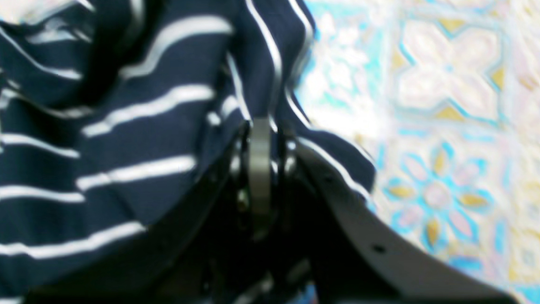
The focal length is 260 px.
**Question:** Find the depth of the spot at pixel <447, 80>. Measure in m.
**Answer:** Somewhere near 0.182 m.

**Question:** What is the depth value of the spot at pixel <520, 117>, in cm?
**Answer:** Around 17.6 cm.

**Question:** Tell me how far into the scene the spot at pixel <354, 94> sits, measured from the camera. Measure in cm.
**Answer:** It's about 18.2 cm away.

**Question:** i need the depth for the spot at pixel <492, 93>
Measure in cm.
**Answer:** Roughly 18.0 cm.

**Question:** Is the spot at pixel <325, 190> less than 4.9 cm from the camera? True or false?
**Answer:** false

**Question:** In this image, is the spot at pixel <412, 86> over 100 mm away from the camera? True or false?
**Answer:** true

